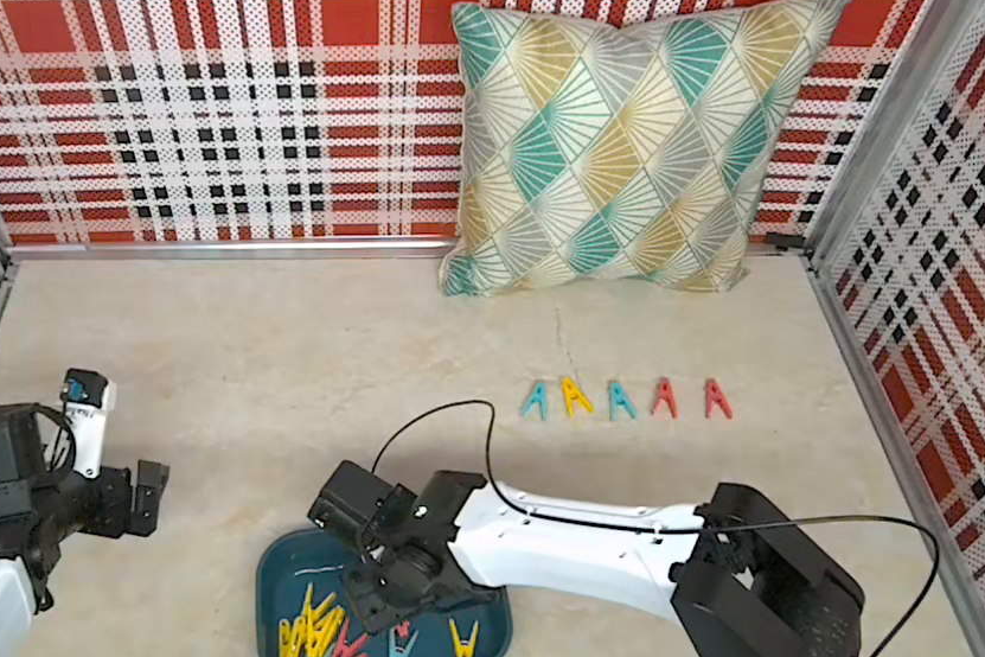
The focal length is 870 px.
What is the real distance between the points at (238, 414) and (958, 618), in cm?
81.8
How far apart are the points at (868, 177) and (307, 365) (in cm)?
77.6
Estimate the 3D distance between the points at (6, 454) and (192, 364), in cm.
46.3
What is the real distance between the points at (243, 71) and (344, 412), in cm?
43.9
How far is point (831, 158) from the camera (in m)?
1.17
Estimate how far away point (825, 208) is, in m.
1.23
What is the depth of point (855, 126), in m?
1.13
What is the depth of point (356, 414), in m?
1.07
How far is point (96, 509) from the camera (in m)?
0.78
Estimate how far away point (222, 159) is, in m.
1.19
